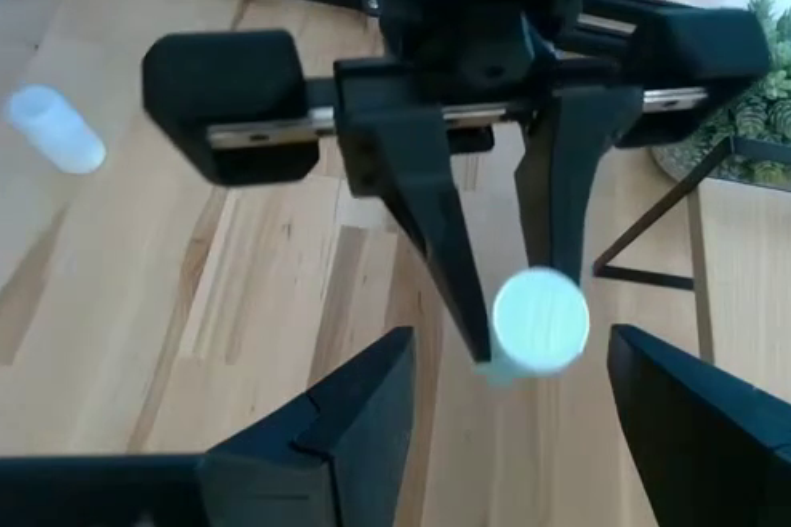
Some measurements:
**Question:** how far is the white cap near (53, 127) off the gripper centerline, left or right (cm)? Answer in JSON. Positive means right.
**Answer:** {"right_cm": -28.2}

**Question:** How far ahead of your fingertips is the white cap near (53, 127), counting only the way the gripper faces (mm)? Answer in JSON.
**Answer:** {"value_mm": 244}

